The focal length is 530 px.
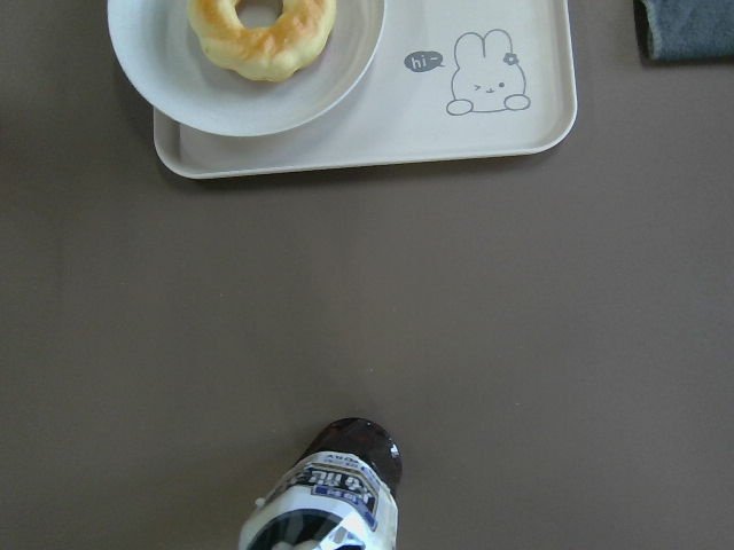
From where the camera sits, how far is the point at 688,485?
353mm

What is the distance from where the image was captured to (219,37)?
369mm

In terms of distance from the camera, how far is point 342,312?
0.383 meters

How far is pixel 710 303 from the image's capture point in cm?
36.2

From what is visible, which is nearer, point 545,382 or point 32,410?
point 545,382

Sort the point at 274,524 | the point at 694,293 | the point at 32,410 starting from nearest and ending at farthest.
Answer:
the point at 274,524 < the point at 694,293 < the point at 32,410

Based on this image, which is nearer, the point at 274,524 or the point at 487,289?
the point at 274,524

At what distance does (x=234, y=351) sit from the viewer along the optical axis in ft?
1.268

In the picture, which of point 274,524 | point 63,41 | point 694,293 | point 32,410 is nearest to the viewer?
point 274,524

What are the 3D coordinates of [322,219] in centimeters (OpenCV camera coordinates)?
(-3.4, -4.0, 39.0)

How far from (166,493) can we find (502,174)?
0.333 meters

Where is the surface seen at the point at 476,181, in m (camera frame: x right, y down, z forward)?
(0.078, -0.066, 0.383)

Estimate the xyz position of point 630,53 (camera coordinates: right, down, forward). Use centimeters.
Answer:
(18.9, -15.9, 38.3)

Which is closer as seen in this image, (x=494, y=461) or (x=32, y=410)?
(x=494, y=461)

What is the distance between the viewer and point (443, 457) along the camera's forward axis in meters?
0.368

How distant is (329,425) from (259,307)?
0.098 metres

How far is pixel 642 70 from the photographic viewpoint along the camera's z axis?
381 mm

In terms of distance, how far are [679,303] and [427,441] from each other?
198mm

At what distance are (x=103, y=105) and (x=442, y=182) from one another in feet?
0.884

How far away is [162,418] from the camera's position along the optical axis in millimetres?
386

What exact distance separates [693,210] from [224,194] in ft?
1.103

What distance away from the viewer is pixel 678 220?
0.369 metres

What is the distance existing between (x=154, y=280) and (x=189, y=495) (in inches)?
6.24
